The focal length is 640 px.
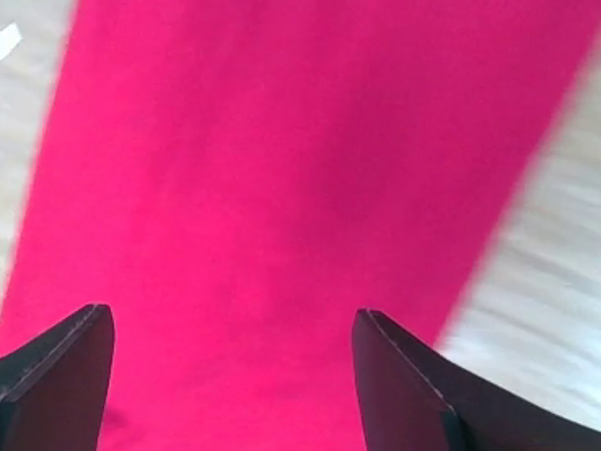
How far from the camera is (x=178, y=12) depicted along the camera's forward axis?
26.4cm

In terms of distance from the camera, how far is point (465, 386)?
3.79 inches

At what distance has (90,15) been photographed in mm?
277

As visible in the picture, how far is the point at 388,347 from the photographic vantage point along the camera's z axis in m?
0.116

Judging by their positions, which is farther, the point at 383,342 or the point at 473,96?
the point at 473,96

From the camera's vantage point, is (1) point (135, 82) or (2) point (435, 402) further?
(1) point (135, 82)

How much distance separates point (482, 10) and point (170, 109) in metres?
0.128

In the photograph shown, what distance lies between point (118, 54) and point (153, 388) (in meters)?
0.152

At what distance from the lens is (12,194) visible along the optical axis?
30.3 centimetres

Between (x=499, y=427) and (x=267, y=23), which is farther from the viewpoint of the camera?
(x=267, y=23)

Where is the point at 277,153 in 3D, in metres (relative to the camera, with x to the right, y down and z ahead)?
(-0.010, -0.029, 0.259)

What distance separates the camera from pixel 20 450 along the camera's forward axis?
8.4 cm

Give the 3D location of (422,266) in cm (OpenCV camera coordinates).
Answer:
(4.6, 1.6, 24.9)

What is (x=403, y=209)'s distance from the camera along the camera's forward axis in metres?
0.247

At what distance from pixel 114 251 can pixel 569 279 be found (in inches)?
7.42

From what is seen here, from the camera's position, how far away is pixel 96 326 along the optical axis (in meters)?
0.129

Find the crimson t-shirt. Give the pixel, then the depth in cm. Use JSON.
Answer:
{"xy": [336, 100], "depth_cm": 24.9}

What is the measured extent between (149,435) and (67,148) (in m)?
0.140
